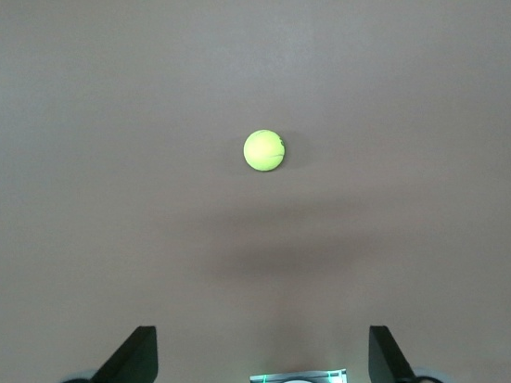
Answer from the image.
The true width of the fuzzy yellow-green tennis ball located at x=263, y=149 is 66 mm.
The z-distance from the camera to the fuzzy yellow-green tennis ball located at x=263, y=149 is 575 mm.
